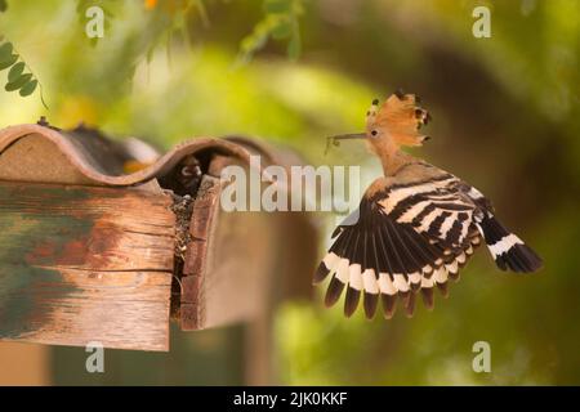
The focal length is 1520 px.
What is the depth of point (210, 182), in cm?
179.1
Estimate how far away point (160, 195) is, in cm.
179.1
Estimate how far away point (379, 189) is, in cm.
149.3
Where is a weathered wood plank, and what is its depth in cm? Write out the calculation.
Location: (226, 263)
Opposite edges: (221, 325), (230, 160)
Size in pixels = √((230 - 221)² + (325 - 160)²) = 165 px
Physical size ≈ 22.0 cm
Depth = focal length · physical size / size in pixels = 1520 · 22.0 / 165 = 202.7 cm
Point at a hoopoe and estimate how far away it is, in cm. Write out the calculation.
Location: (410, 223)
Opposite edges: (407, 313), (418, 99)
Size in pixels = √((418 - 407)² + (313 - 99)²) = 214 px
Physical size ≈ 21.1 cm
Depth = focal length · physical size / size in pixels = 1520 · 21.1 / 214 = 149.9 cm
